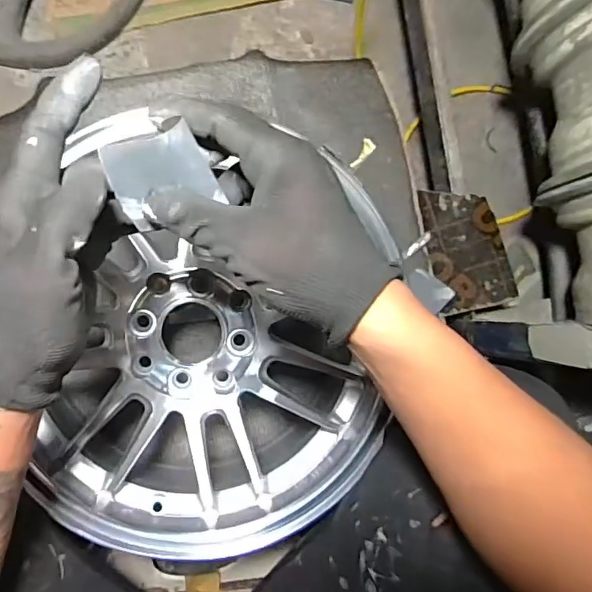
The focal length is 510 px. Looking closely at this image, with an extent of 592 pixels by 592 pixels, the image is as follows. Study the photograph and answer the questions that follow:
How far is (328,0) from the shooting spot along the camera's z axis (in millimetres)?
883

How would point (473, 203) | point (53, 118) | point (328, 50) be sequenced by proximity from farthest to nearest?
1. point (328, 50)
2. point (473, 203)
3. point (53, 118)

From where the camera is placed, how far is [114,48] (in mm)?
817

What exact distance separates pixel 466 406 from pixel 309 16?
0.808 meters

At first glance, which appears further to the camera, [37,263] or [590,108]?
[590,108]

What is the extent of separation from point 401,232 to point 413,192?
0.055 meters

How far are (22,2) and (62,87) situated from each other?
707mm

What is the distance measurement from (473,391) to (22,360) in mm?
232

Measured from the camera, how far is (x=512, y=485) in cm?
28.9

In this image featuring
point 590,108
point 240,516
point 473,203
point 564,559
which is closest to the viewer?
point 564,559

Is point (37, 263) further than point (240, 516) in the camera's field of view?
No

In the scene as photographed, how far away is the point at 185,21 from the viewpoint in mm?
851

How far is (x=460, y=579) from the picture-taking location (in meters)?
0.373

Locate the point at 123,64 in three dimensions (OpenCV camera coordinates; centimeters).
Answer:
(-29.4, -39.3, 82.7)

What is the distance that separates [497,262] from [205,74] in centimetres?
46.3

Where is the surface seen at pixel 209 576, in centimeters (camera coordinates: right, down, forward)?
(-11.7, 37.2, 65.7)

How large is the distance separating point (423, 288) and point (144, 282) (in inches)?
15.23

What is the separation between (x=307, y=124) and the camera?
26.62 inches

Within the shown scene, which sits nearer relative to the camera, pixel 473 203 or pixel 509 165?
pixel 473 203

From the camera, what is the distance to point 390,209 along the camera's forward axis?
0.694 meters

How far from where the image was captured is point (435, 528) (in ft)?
1.246

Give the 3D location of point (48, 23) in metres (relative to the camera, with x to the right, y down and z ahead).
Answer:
(-0.400, -0.441, 0.769)

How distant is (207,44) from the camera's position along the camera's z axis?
863 millimetres
